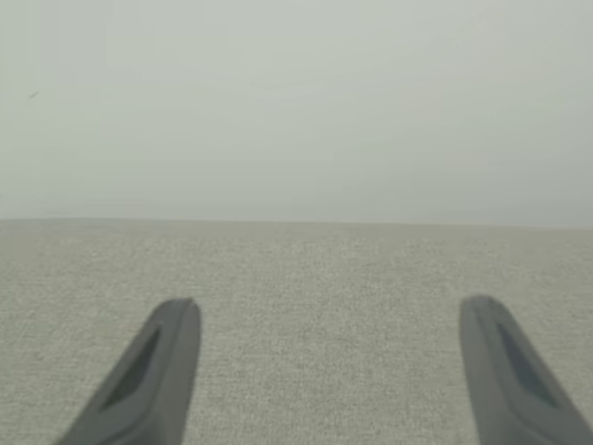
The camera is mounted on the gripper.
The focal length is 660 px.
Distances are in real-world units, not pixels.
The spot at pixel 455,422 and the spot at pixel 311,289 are 14.1 centimetres apart.
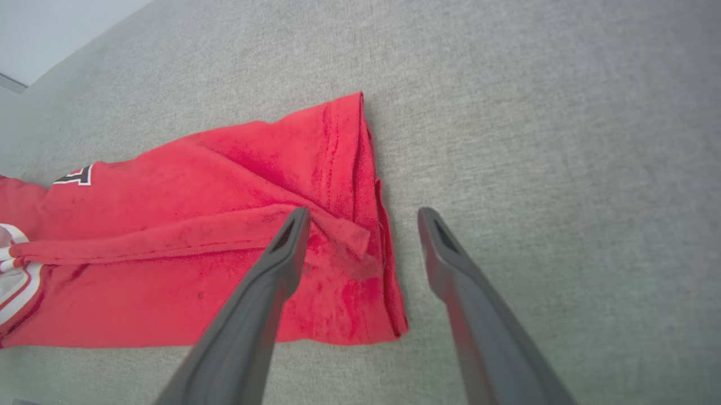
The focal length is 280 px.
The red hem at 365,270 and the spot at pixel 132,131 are 24.4 centimetres apart.
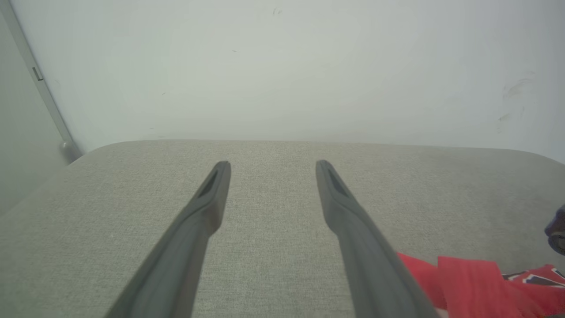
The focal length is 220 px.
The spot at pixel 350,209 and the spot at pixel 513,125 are 96.6 centimetres apart.
